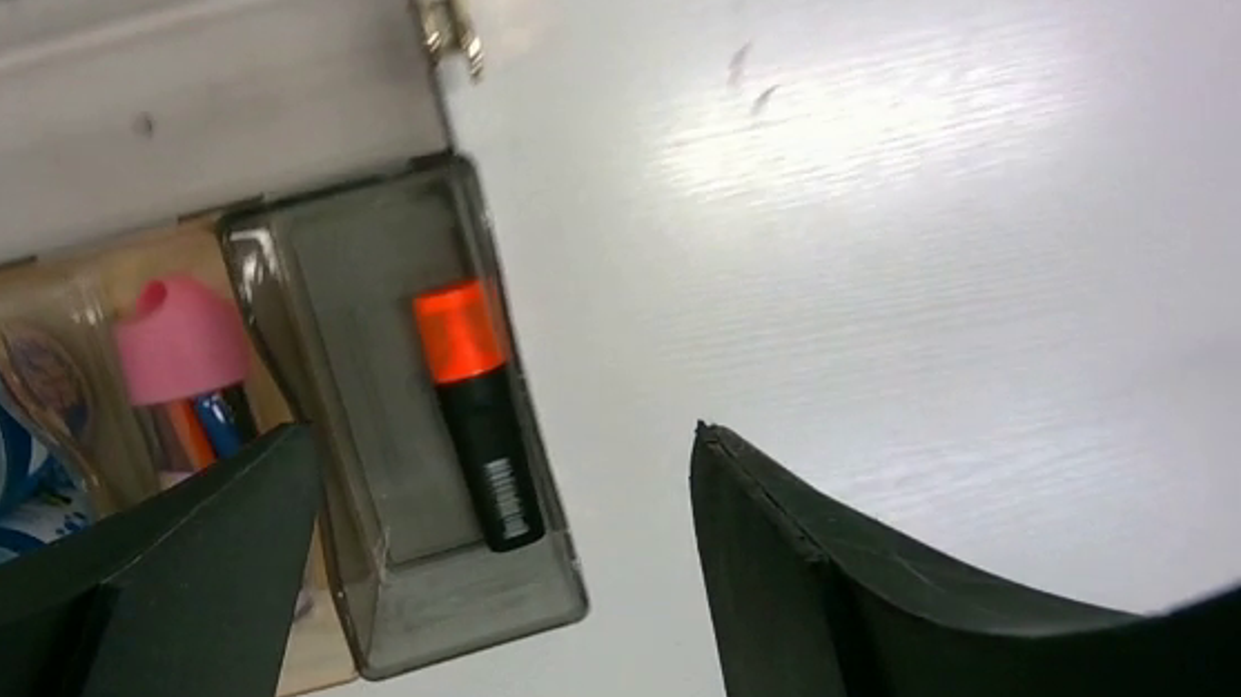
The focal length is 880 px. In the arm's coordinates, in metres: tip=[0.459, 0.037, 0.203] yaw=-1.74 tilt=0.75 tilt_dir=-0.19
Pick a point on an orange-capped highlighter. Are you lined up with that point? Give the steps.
Orange-capped highlighter: pixel (466, 355)
Going straight down, the gripper lands at: (506, 327)
Gap right in the image ≈ -0.015 m
Gap up in the image ≈ -0.010 m
Image right, in the arm's axes = (cos(yaw), sin(yaw)) = (cos(-1.74), sin(-1.74)) = (-0.168, -0.986)
Image up, in the arm's axes = (-sin(yaw), cos(yaw)) = (0.986, -0.168)
Move = gap right × image right + gap up × image up = -0.015 × (-0.168, -0.986) + (-0.010) × (0.986, -0.168) = (-0.007, 0.016) m
Target = tip + move = (0.459, 0.037) + (-0.007, 0.016) = (0.452, 0.053) m
Length of the move = √((-0.007)² + 0.016²) = 0.017 m
Lined up (within 0.02 m)? 0.017 < 0.02, so yes
